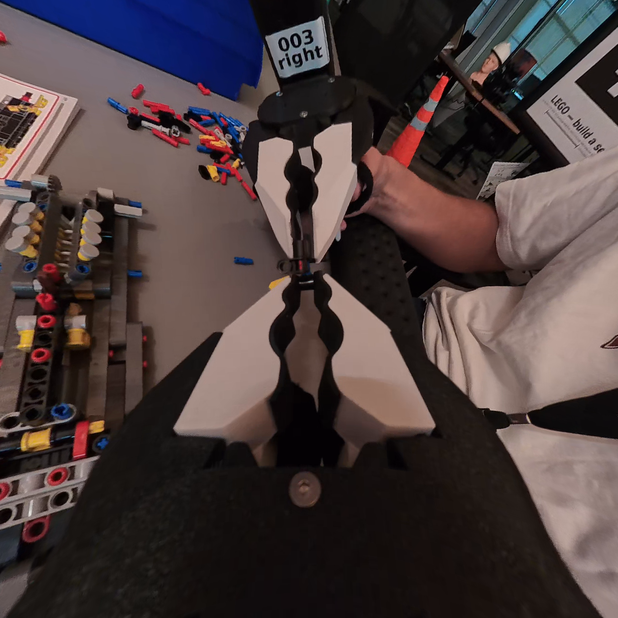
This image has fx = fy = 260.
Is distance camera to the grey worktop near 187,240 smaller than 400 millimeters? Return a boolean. True
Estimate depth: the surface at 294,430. Around 179 millimeters.
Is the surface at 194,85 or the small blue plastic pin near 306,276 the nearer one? The small blue plastic pin near 306,276.
